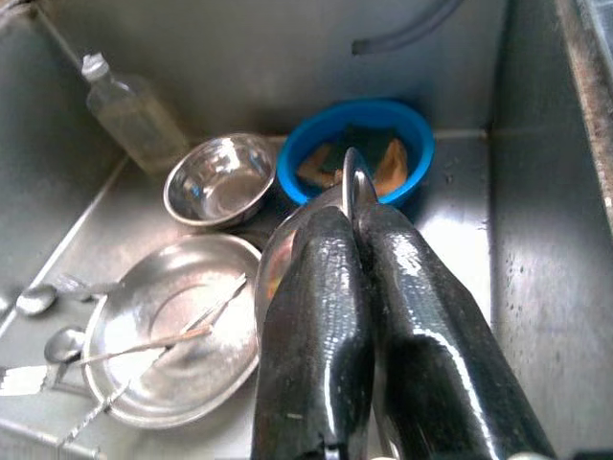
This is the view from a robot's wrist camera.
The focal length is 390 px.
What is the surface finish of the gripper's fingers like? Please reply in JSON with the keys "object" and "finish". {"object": "gripper fingers", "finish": "smooth and glossy"}
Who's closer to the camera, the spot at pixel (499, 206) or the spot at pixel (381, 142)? Closer: the spot at pixel (499, 206)
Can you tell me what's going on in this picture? A gripper with two shiny black fingers reaches into a metal sink holding a steel plate, bowls, spoons, a clear bottle and a blue tub.
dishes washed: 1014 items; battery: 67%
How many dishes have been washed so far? 1014 items
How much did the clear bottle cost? The photo can't tell me what the bottle cost.
